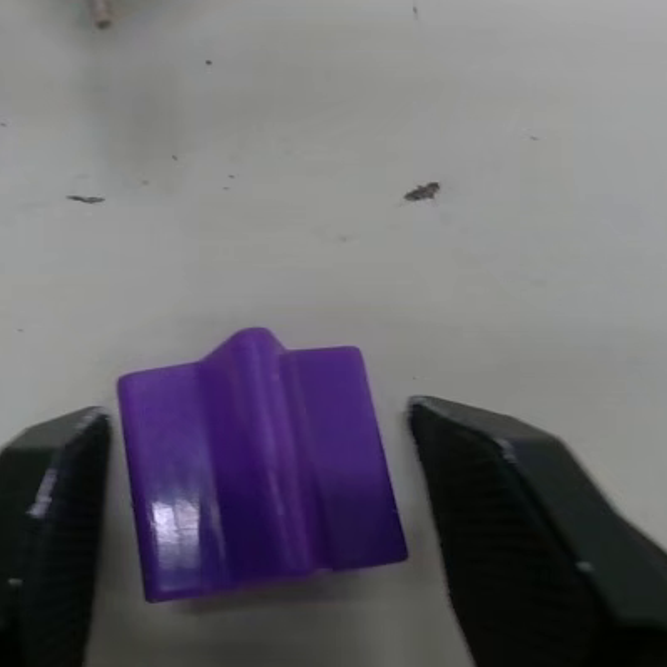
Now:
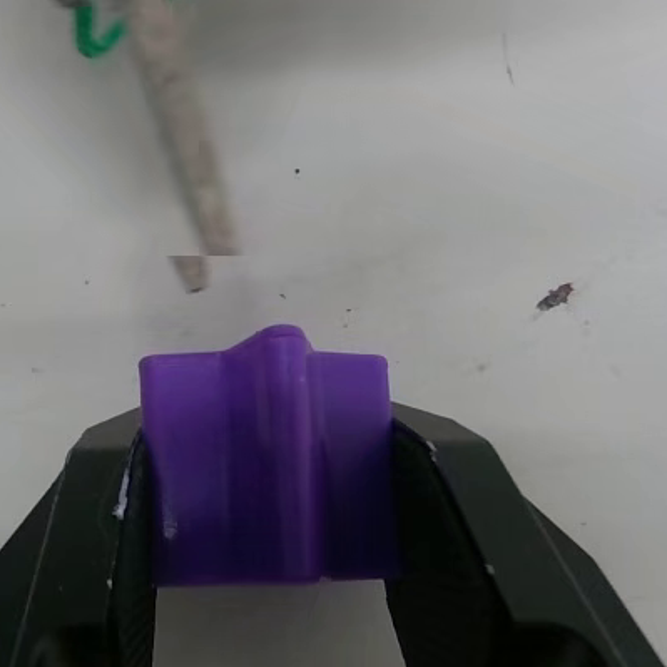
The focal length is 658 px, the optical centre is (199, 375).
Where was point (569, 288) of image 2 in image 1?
[436, 186]
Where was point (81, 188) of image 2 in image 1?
[17, 52]
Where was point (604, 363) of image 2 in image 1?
[461, 256]
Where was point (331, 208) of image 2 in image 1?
[236, 98]
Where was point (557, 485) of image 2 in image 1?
[397, 348]
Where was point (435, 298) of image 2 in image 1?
[316, 182]
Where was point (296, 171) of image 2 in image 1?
[207, 62]
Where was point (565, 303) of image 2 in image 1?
[432, 198]
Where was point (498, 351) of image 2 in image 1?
[365, 233]
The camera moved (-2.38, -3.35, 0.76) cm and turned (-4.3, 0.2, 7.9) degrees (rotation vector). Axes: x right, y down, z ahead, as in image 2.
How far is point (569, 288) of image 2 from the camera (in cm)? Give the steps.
Match in image 1: (436, 186)
Lens distortion: small
With the camera's turn undone = (436, 186) rotated by (4.3, -0.2, -7.9) degrees = (407, 100)
Disparity in y = 100 - 288 = -188 px
Pixels from centre = 100 - 375 = -275 px
Depth = (focal length * move down - pixels from centre * move ahead) / disparity = (658 * (-3.35) - (-275) * 0.76) / (-188) = (-2204.3 - (-209)) / (-188) = -1995.3 / (-188) = 10.6 cm
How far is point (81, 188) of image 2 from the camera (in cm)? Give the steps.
Match in image 1: (17, 52)
Lens distortion: small
With the camera's turn undone = (17, 52) rotated by (4.3, -0.2, -7.9) degrees = (-41, 18)
Disparity in y = 18 - 188 = -170 px
Pixels from centre = 18 - 375 = -357 px
Depth = (focal length * move down - pixels from centre * move ahead) / disparity = (658 * (-3.35) - (-357) * 0.76) / (-170) = (-2204.3 - (-271.32)) / (-170) = -1932.98 / (-170) = 11.4 cm
